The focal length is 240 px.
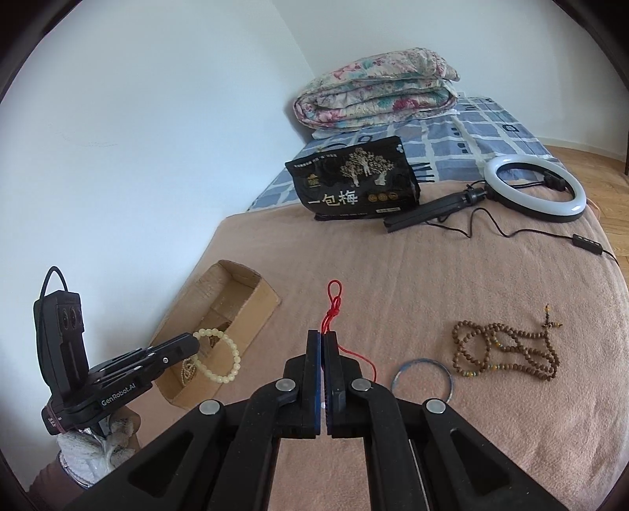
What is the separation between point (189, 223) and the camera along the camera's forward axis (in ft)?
2.08

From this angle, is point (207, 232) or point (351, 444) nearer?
point (351, 444)

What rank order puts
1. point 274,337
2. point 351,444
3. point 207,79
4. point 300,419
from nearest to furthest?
1. point 300,419
2. point 351,444
3. point 274,337
4. point 207,79

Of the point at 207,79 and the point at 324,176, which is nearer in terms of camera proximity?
the point at 324,176

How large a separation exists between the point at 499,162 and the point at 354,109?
0.72 metres

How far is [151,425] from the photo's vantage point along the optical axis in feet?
1.09

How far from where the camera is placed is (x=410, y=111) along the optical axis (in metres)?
0.81

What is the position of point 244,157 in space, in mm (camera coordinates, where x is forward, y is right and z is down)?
(793, -266, -430)

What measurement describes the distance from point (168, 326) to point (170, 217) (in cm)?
33.0

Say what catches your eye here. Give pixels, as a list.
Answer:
- red cord [333,305]
- brown bead necklace [511,350]
- pale yellow bead bracelet [221,356]

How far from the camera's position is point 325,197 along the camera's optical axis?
1.534 ft

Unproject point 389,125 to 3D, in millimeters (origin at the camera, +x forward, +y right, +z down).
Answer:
(870, 317, -638)

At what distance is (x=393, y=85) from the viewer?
733mm

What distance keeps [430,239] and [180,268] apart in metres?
0.63

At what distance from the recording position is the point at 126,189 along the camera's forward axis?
1.479ft

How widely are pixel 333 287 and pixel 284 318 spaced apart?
0.308ft

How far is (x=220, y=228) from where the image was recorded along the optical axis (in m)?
0.71

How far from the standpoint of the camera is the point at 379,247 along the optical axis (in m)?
0.40
